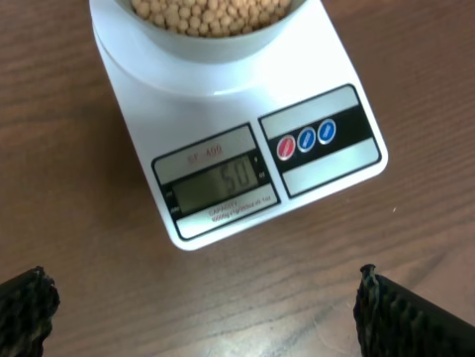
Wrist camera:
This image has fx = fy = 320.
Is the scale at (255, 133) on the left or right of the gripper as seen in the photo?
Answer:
Right.
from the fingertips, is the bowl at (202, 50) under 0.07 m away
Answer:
Nope.
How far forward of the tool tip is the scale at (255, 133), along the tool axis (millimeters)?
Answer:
128 mm.
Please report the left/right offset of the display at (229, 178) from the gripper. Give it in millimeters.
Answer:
Right 14 mm.
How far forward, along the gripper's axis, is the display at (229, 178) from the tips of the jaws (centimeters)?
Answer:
11.3 cm.
